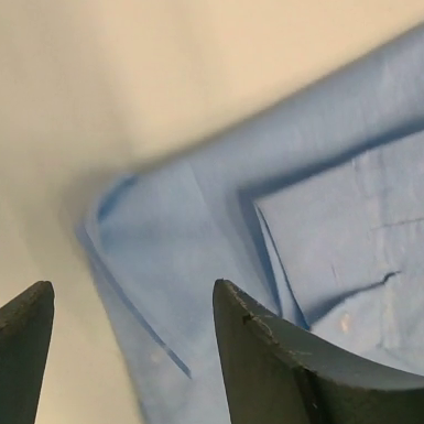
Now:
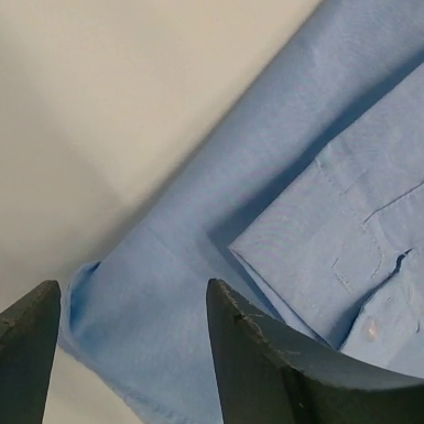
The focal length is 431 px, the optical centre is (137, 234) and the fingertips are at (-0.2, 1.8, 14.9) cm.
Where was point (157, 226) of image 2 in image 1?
[197, 167]
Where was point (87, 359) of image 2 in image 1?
[100, 253]
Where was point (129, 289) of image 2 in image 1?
[152, 210]
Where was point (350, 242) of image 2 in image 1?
[354, 242]
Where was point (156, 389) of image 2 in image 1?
[149, 297]
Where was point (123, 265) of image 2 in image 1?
[154, 190]
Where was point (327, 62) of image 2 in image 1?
[392, 83]
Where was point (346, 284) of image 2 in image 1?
[337, 275]
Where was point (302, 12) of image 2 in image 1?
[388, 33]
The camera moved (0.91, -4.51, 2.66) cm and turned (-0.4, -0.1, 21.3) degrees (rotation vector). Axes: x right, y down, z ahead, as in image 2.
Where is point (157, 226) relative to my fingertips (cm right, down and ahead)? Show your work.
Match in image 1: (197, 167)
Lens distortion: small
Corrected for the turn = (197, 167) rotated by (0.4, 0.1, -21.3) degrees = (169, 147)
Parallax in y = 147 - 226 = -79 px
Pixels from centre = 147 - 234 = -87 px
Depth = (focal length * move down - pixels from centre * move ahead) / parallax = (431 * (-4.51) - (-87) * 2.66) / (-79) = (-1943.81 - (-231.42)) / (-79) = -1712.39 / (-79) = 21.7 cm
Right of the camera = (x - centre x) * depth / focal length = (157 - 137) * 21.7 / 431 = 1.0 cm
Down from the camera = (y - centre y) * depth / focal length = (226 - 234) * 21.7 / 431 = -0.4 cm
Offset = (right, down, depth) - fingertips = (1.0, -0.4, 21.7) - (-0.2, 1.8, 14.9) = (1.2, -2.2, 6.8) cm
Would closing now pinch that exact spot? no
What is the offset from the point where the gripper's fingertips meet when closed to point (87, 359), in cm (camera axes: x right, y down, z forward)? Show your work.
Match in image 1: (100, 253)
Lens distortion: small
Corrected for the turn = (100, 253) rotated by (0.4, 0.1, -21.3) degrees = (110, 262)
Parallax in y = 262 - 359 = -97 px
Pixels from centre = 262 - 234 = 28 px
Depth = (focal length * move down - pixels from centre * move ahead) / parallax = (431 * (-4.51) - 28 * 2.66) / (-97) = (-1943.81 - 74.48) / (-97) = -2018.29 / (-97) = 20.8 cm
Right of the camera = (x - centre x) * depth / focal length = (87 - 137) * 20.8 / 431 = -2.4 cm
Down from the camera = (y - centre y) * depth / focal length = (359 - 234) * 20.8 / 431 = 6.0 cm
Offset = (right, down, depth) - fingertips = (-2.4, 6.0, 20.8) - (-0.2, 1.8, 14.9) = (-2.2, 4.2, 5.9) cm
Would closing now pinch that exact spot? no
